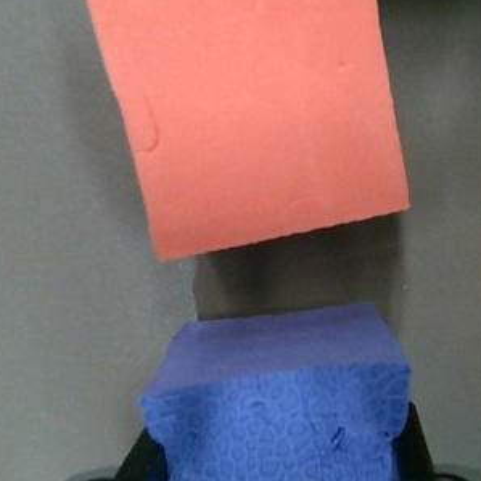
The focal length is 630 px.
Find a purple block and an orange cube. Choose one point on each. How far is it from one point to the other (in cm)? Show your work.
Purple block: pixel (275, 414), depth ≈ 12.9 cm
Orange cube: pixel (243, 55), depth ≈ 12.9 cm
Offset across the image ≈ 7.5 cm
Depth offset = 12.9 − 12.9 = 0.0 cm
Total distance = √(offset across the image² + depth offset²) = √(7.5² + 0.0²) = 7.5 cm
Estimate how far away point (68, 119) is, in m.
0.188
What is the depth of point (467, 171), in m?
0.206
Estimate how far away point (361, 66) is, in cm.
13.3
